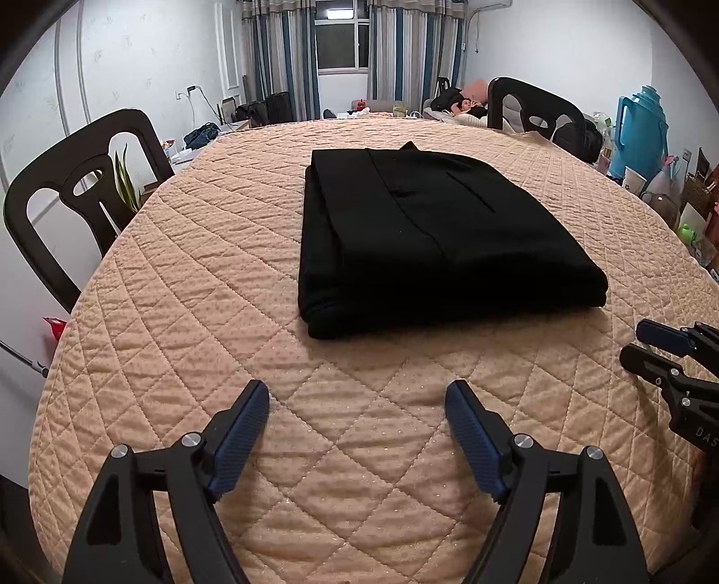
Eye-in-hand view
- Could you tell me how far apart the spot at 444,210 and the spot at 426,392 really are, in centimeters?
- About 11.8 cm, straight-line.
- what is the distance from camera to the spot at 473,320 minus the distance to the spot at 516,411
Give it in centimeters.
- Around 3.6 cm, I think.
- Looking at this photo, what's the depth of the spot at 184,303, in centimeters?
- About 15.8 cm.
